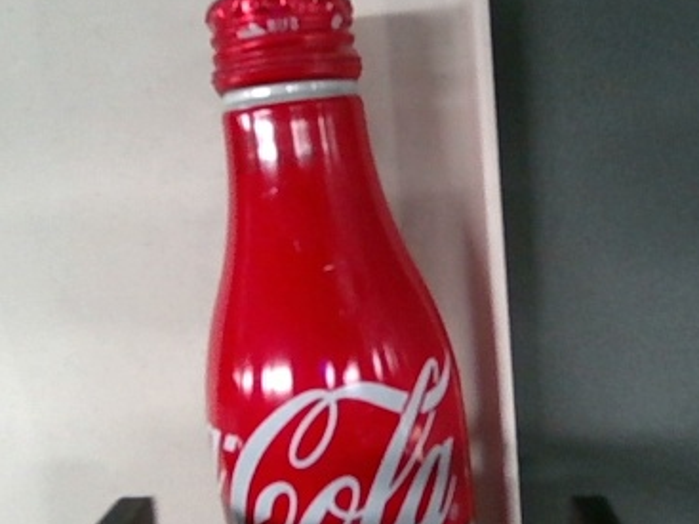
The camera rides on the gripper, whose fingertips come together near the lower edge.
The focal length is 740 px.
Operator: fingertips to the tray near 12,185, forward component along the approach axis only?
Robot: ~40 millimeters
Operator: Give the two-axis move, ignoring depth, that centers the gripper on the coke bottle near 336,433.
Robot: Left: 2 millimeters, up: 25 millimeters
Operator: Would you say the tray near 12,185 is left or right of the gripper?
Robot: Left
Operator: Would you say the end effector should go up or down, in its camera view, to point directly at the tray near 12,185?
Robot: Up
